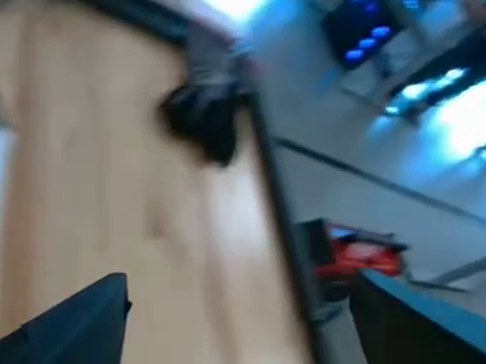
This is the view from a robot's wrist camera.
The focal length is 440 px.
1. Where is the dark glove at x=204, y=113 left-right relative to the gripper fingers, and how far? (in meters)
Left 0.022 meters
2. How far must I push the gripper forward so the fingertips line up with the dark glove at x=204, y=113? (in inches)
16.5 inches
